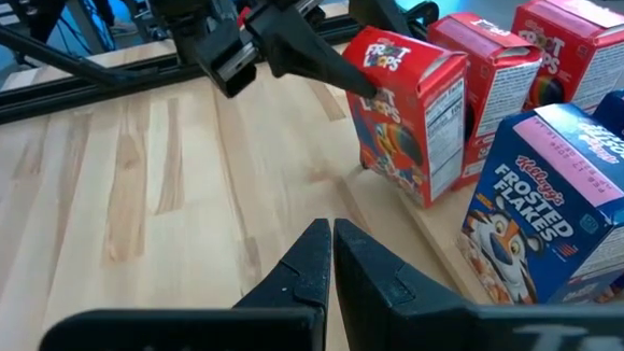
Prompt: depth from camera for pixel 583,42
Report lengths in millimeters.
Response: about 237 mm

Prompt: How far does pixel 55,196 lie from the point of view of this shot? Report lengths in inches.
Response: about 16.0 in

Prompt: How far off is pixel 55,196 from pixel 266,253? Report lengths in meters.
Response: about 0.279 m

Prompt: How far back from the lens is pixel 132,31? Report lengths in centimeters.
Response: about 251.9 cm

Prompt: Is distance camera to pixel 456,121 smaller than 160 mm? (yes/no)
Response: no

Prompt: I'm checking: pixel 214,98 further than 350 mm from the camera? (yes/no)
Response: yes

